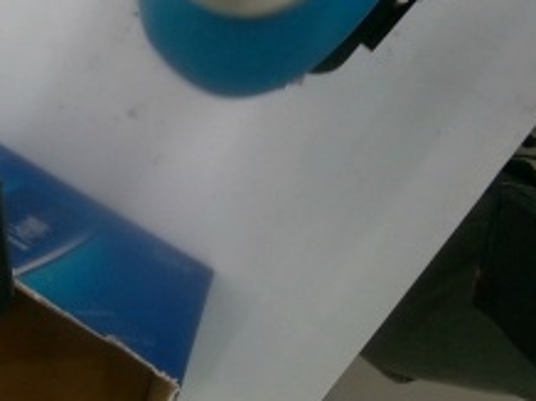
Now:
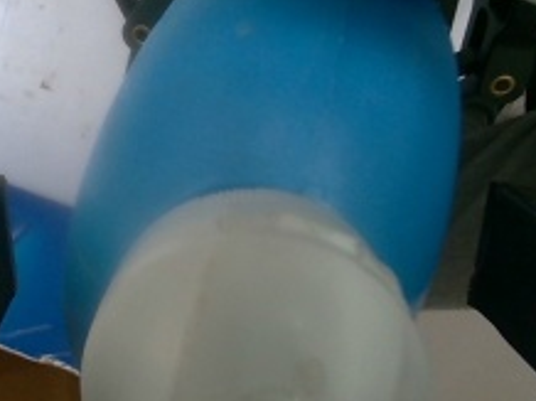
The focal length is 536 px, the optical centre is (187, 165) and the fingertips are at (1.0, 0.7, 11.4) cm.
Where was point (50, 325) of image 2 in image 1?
[114, 313]
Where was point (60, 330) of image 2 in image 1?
[123, 320]
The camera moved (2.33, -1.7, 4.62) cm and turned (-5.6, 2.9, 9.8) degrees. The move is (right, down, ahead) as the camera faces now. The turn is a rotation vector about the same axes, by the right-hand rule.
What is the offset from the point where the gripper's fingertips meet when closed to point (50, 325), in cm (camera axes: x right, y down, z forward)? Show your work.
Same point in image 1: (114, 313)
Lens distortion: small
Without the rotation = (114, 313) rotated by (5.6, -2.9, -9.8) degrees = (110, 271)
Shift in x = 110 - 50 = 60 px
Pixels from centre = 110 - 187 = -77 px
Depth = (focal length × move right - pixels from centre × move ahead) / shift = (536 × 2.33 - (-77) × 4.62) / 60 = (1248.88 - (-355.74)) / 60 = 1604.62 / 60 = 26.7 cm
Right of the camera = (x - centre x) × depth / focal length = (50 - 187) × 26.7 / 536 = -6.8 cm
Down from the camera = (y - centre y) × depth / focal length = (325 - 165) × 26.7 / 536 = 8.0 cm
From the fingertips = (right, down, depth) - fingertips = (-6.8, 8.0, 26.7) - (1.0, 0.7, 11.4) = (-7.8, 7.3, 15.3) cm
Between the fingers? no
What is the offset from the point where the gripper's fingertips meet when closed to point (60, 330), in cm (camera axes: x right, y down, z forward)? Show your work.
Same point in image 1: (123, 320)
Lens distortion: small
Without the rotation = (123, 320) rotated by (5.6, -2.9, -9.8) degrees = (120, 276)
Shift in x = 120 - 60 = 60 px
Pixels from centre = 120 - 187 = -67 px
Depth = (focal length × move right - pixels from centre × move ahead) / shift = (536 × 2.33 - (-67) × 4.62) / 60 = (1248.88 - (-309.54)) / 60 = 1558.42 / 60 = 26.0 cm
Right of the camera = (x - centre x) × depth / focal length = (60 - 187) × 26.0 / 536 = -6.2 cm
Down from the camera = (y - centre y) × depth / focal length = (330 - 165) × 26.0 / 536 = 8.0 cm
From the fingertips = (right, down, depth) - fingertips = (-6.2, 8.0, 26.0) - (1.0, 0.7, 11.4) = (-7.2, 7.3, 14.6) cm
Between the fingers? no
